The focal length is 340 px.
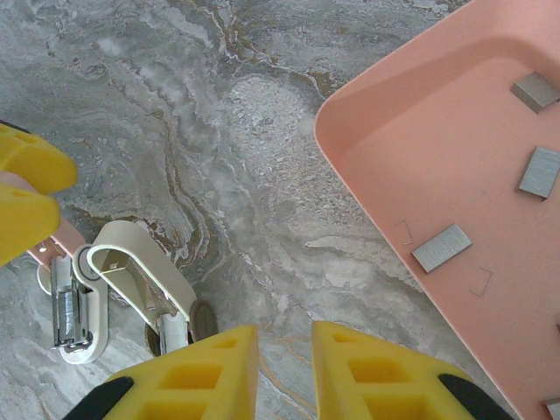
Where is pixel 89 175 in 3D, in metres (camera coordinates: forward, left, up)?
(0.245, 0.138, 0.025)

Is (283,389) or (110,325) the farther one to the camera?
(110,325)

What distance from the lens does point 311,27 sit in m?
0.236

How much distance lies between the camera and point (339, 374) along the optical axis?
6.5 cm

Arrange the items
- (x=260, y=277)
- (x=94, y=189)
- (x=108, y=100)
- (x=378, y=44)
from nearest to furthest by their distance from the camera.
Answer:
(x=260, y=277) < (x=378, y=44) < (x=94, y=189) < (x=108, y=100)

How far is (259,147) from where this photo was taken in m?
0.215

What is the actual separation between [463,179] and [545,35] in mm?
79

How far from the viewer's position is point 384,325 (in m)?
0.163

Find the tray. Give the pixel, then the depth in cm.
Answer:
[367,96], 17.1 cm

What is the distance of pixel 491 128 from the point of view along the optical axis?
17.7 cm

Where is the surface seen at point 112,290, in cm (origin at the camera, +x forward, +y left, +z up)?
(20.9, 10.4, -4.9)

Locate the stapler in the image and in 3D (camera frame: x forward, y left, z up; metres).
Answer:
[131, 271], at (0.147, 0.064, -0.026)

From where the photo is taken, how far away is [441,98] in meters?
0.190

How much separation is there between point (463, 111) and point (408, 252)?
0.084 meters

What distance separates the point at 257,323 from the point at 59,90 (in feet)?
0.855

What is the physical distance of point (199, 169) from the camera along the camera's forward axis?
22.1 centimetres

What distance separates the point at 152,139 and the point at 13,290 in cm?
13.9

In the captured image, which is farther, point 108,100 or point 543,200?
point 108,100

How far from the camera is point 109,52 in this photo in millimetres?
285
